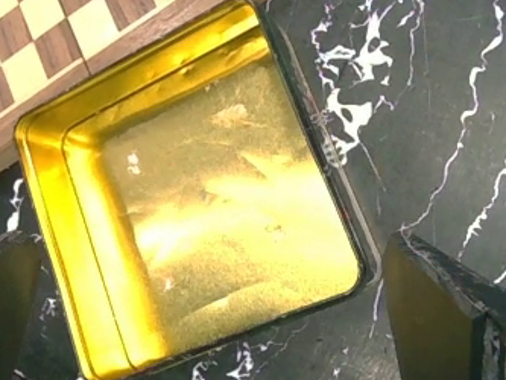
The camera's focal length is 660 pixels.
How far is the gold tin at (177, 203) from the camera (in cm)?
38.9
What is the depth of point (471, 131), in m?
0.35
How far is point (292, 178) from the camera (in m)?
0.39
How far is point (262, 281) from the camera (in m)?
0.39
